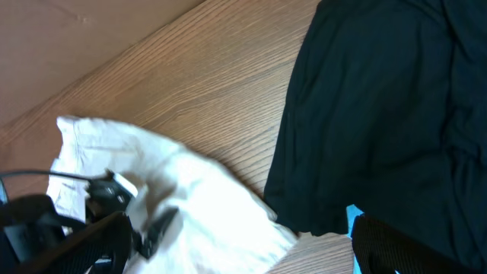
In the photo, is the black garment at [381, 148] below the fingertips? No.
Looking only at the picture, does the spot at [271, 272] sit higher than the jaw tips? No.
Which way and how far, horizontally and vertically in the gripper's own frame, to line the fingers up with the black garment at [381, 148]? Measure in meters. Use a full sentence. The alignment correction needed for the black garment at [381, 148] in the tool frame is 0.179 m right and 0.075 m down.
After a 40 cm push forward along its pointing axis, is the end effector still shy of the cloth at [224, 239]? No
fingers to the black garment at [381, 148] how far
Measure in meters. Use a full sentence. The separation between the fingertips and the black garment at [381, 148] measures 0.286 m.
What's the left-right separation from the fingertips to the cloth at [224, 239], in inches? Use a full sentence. To be in line with the cloth at [224, 239], the fingertips should slide 1.1 in left.
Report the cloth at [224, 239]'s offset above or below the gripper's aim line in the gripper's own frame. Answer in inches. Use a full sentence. In the gripper's frame, the vertical correction needed to align with the cloth at [224, 239] is 9.6 in down.
